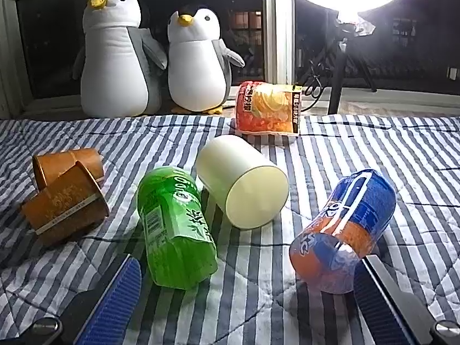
The physical width of the green bottle at pixel (181, 249) comes out to 5.5 cm.
From the look of it, the orange snack bag at pixel (266, 108) is 50.5 cm from the camera.
The real-world width of the orange snack bag at pixel (266, 108) is close to 9.7 cm.
The distance of the orange snack bag at pixel (266, 108) from the blue-orange bottle at pixel (346, 230) is about 28.6 cm.
